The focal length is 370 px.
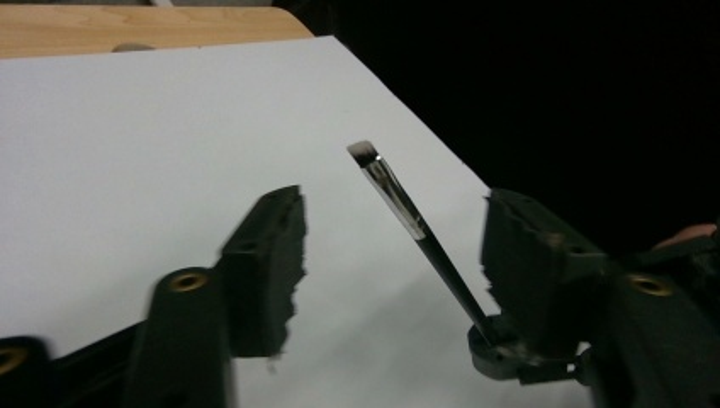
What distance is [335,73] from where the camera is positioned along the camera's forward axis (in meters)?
0.451

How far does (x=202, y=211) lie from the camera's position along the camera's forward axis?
264mm

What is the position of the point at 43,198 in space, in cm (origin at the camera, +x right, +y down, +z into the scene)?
(-19.3, -0.4, 22.3)

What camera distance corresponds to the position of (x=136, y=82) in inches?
12.13

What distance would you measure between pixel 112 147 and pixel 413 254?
0.821 feet

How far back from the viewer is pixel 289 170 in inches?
12.74

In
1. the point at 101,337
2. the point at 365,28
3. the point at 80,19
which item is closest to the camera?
the point at 101,337

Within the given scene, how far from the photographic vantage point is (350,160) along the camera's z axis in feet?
1.205

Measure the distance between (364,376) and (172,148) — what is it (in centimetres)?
22.0

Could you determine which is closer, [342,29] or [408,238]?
[408,238]

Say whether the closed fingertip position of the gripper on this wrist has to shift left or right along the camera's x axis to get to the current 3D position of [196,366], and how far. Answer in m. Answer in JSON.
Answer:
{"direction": "left", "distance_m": 0.032}

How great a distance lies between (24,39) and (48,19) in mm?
38

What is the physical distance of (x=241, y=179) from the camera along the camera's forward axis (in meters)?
0.296

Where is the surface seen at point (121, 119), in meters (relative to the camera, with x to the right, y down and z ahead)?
(-0.182, -0.065, 0.279)

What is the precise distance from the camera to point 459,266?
1.138 ft

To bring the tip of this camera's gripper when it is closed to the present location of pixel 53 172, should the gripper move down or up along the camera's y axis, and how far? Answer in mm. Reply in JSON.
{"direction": "up", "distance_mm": 28}

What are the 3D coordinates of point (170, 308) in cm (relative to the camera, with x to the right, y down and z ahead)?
(-3.1, 1.7, 6.1)

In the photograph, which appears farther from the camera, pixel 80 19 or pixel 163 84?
pixel 80 19

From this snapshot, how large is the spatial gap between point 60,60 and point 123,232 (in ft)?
0.547

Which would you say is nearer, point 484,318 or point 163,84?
point 484,318

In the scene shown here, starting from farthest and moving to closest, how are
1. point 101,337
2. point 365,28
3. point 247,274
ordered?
point 365,28
point 101,337
point 247,274

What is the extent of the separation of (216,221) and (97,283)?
7.9cm

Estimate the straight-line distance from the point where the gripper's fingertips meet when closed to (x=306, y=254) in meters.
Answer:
0.177

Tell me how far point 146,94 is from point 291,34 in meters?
0.255

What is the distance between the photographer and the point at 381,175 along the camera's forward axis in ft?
0.296

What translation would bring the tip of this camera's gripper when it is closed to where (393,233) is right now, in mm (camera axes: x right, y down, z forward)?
(20, 19, 220)

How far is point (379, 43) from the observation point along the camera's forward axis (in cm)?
128.8
